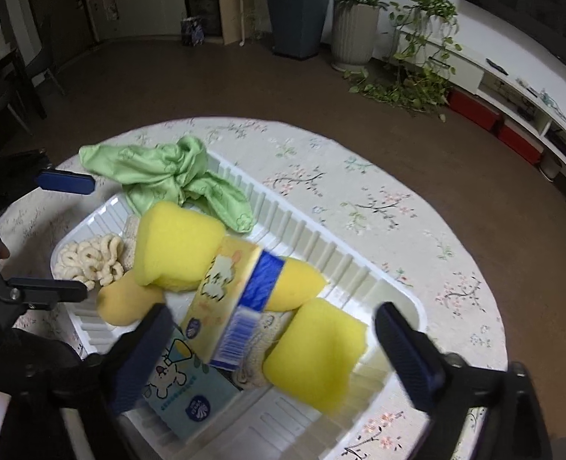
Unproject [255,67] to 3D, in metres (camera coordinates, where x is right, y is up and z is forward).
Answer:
(-0.172, 1.061, 1.481)

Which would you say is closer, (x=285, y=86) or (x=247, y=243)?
(x=247, y=243)

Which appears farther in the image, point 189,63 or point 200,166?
point 189,63

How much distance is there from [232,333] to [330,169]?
0.200m

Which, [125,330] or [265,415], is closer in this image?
[265,415]

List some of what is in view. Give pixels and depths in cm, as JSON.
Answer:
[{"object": "yellow tissue pack", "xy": [229, 304], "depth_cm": 13.5}, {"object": "floral cloth", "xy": [357, 192], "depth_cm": 25.5}, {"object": "yellow sponge", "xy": [315, 364], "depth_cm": 14.4}]

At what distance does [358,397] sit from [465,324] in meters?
0.123

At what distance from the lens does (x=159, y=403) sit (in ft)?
0.408

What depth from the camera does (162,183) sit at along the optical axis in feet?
0.633

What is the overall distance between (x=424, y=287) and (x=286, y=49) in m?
1.853

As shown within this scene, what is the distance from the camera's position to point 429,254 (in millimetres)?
217

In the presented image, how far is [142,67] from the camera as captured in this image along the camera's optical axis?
168.2cm

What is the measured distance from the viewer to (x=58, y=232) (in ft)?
0.727

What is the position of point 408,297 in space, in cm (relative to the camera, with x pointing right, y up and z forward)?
(8.9, -4.7, 16.6)

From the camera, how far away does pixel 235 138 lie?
29.9 cm

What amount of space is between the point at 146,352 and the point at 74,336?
0.554 feet

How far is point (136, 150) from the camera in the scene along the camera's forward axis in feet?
0.589

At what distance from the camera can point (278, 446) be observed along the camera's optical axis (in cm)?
13.2
